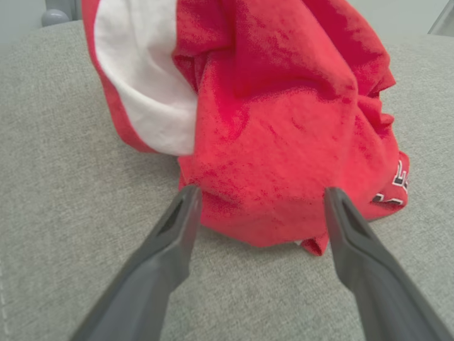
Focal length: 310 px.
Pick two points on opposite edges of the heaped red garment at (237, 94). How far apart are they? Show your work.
True size ≈ 12.6 cm
Opposite edges: (119, 135), (382, 44)
Size in the image = √((382 - 119)² + (135 - 44)²) = 278 px
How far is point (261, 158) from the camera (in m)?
0.119
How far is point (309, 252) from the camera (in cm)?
15.0
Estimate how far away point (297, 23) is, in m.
0.112
